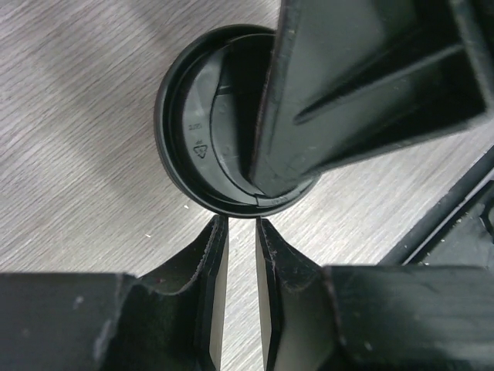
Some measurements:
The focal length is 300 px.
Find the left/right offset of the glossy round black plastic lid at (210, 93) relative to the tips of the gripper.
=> left 1.1 centimeters
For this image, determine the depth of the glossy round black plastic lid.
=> ~11.9 centimeters
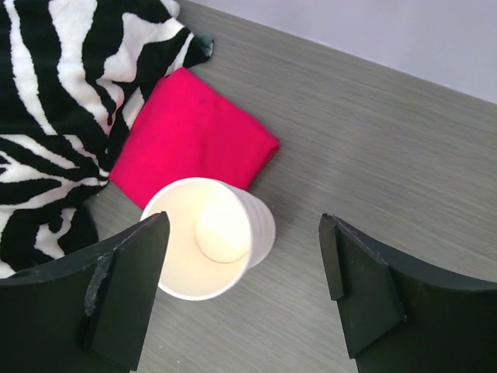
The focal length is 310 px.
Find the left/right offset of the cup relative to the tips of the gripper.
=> left 1.8 centimeters
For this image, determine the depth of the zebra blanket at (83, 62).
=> ~41.2 centimeters
